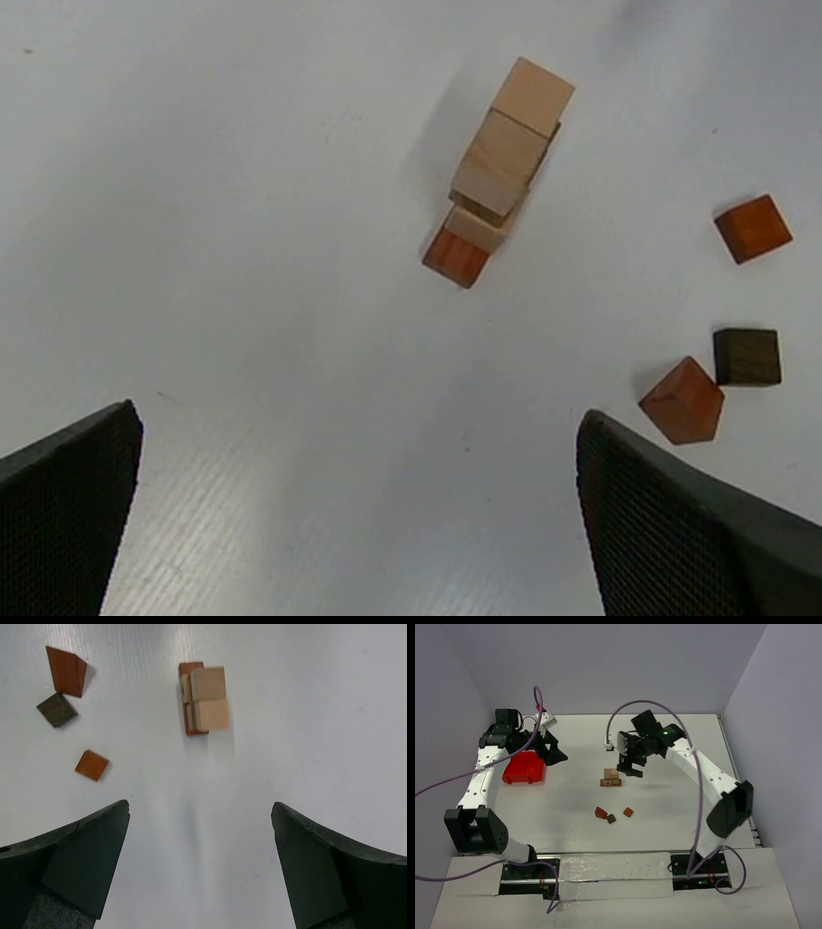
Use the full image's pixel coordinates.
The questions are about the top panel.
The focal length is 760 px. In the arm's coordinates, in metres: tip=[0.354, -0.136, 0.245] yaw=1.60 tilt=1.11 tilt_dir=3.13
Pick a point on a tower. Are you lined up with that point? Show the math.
Tower: pixel (501, 165)
Going straight down, the gripper lands at: (339, 475)
Gap right in the picture ≈ 0.066 m
Gap up in the picture ≈ 0.129 m
Picture right, in the arm's axes = (cos(yaw), sin(yaw)) = (cos(1.60), sin(1.60)) = (-0.029, 1.000)
Picture up, in the arm's axes = (-sin(yaw), cos(yaw)) = (-1.000, -0.029)
Move = gap right * picture right + gap up * picture up = 0.066 * (-0.029, 1.000) + 0.129 * (-1.000, -0.029) = (-0.131, 0.062) m
New position = tip + move = (0.354, -0.136) + (-0.131, 0.062) = (0.223, -0.074) m
Length of the move = sqrt((-0.131)^2 + 0.062^2) = 0.145 m
Lined up (within 0.02 m)? 0.145 >= 0.02, so no
